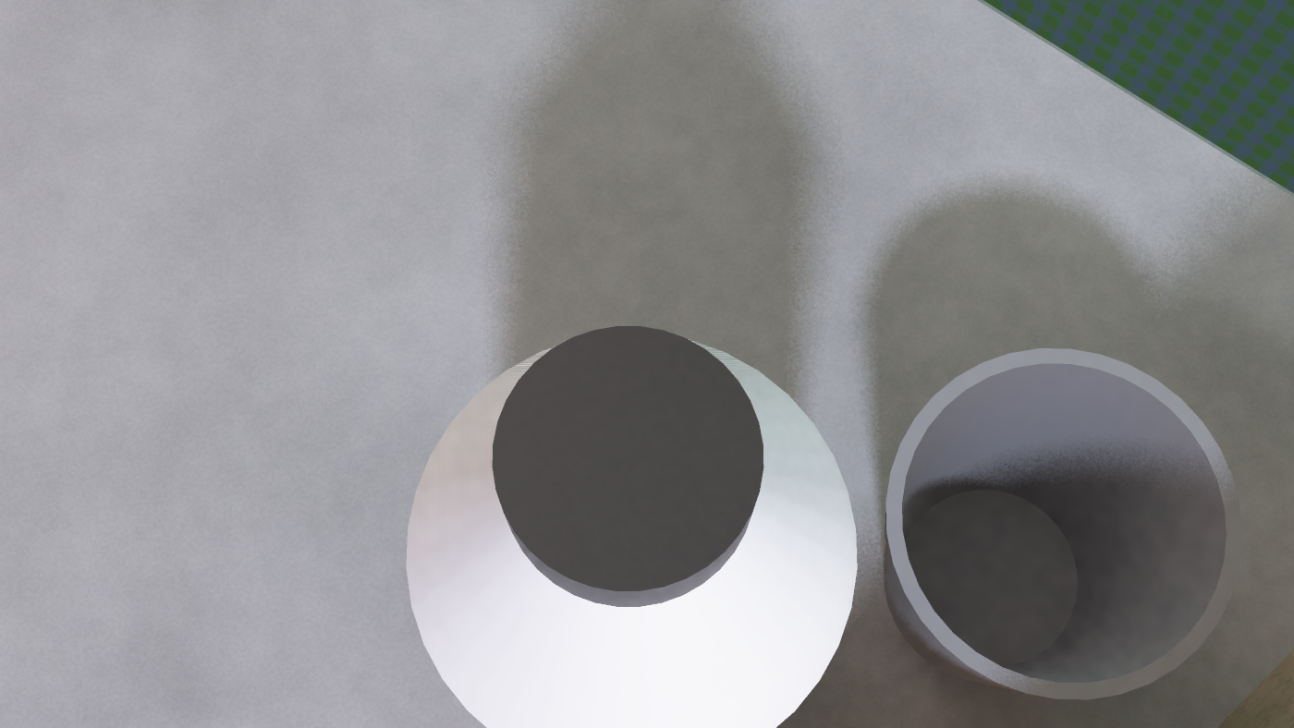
The photo places the cup at (1059,527) at a depth of 39.4 centimeters.
The estimated depth of the spot at pixel (186,566) from the camera is 39.5 centimeters.
The photo places the bottle at (631,525) at a depth of 18.9 centimeters.
